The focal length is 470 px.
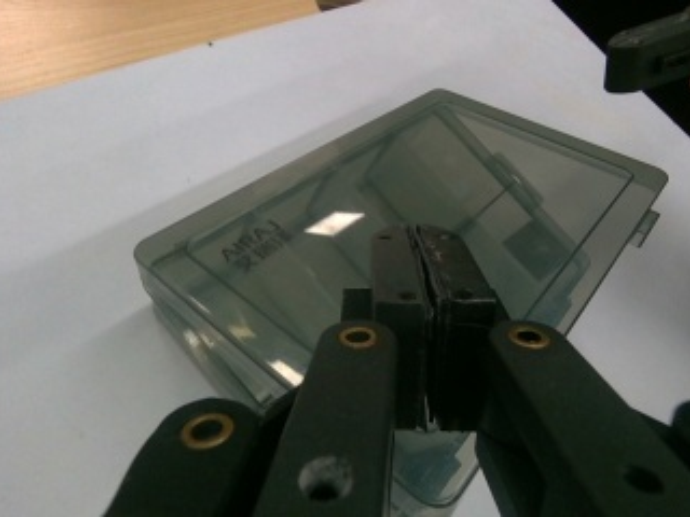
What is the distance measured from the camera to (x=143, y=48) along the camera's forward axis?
29.8 centimetres

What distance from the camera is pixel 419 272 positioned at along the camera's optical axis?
0.304ft

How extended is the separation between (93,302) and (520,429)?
189 millimetres

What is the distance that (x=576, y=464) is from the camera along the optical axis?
49 millimetres

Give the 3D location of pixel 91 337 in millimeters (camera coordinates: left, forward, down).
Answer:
(103, 194, 32)

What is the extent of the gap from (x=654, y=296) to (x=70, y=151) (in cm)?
38.2

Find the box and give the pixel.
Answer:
[399, 179]

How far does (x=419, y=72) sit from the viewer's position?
355 mm

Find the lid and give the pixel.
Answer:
(251,238)

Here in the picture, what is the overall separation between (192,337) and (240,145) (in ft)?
0.379

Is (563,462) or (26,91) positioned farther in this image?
(26,91)

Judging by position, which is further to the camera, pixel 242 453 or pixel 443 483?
pixel 443 483

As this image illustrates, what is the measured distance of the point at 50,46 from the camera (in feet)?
0.898

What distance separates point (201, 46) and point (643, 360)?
1.136 feet

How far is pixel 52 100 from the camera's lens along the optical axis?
235 millimetres

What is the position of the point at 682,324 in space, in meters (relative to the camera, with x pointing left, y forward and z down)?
(-0.247, 0.330, 0.048)

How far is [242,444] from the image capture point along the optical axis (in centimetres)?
5.7

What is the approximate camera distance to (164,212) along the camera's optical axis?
0.230 meters

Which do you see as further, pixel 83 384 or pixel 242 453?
pixel 83 384
